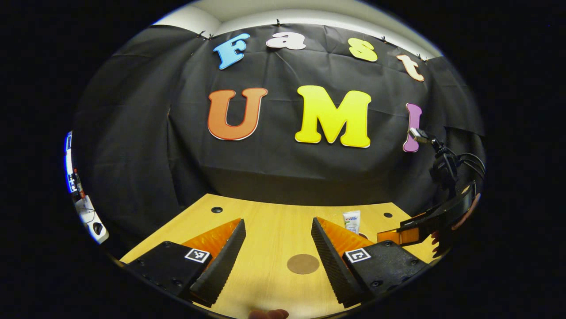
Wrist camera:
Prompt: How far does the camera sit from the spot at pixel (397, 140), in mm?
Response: 507

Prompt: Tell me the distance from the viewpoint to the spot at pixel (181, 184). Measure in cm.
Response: 66.9

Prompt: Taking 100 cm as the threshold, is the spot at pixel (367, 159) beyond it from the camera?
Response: no

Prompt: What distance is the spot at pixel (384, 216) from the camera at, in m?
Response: 0.510

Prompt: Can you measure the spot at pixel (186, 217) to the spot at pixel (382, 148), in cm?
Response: 92.7

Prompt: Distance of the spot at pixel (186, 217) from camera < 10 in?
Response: no

